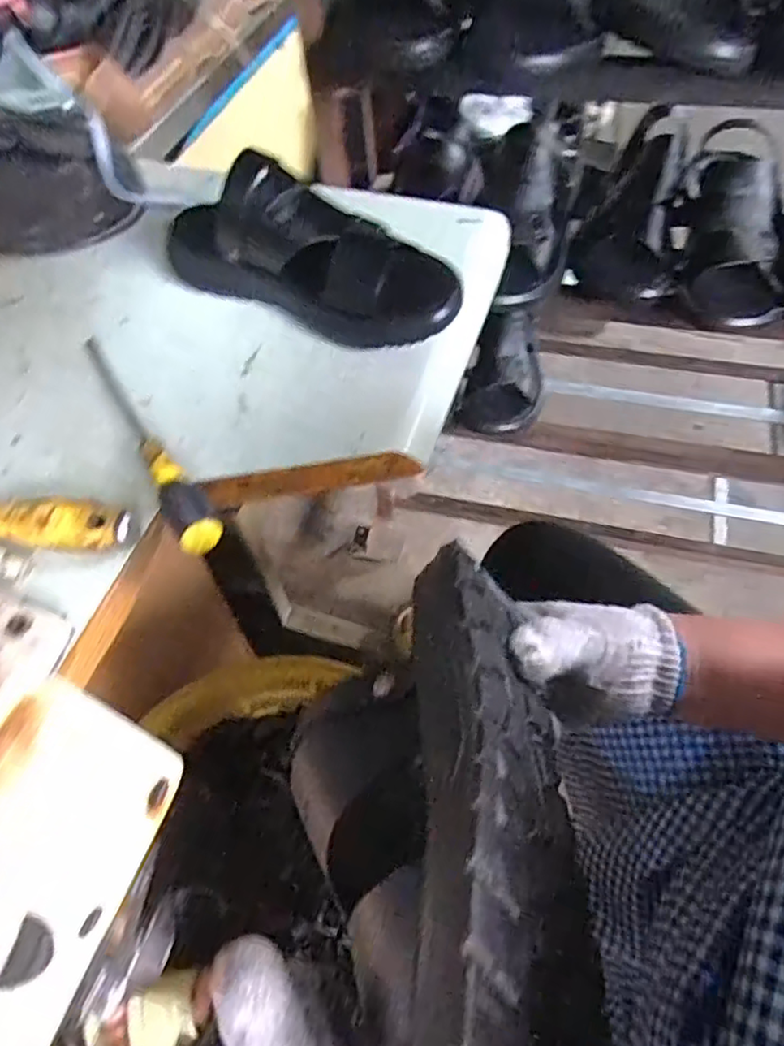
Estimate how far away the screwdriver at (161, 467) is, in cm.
47.7
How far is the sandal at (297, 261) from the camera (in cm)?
51.7
